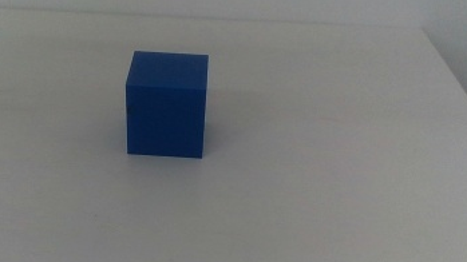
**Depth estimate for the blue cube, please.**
38.4 cm

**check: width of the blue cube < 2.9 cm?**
Nope

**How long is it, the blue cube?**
7.4 cm

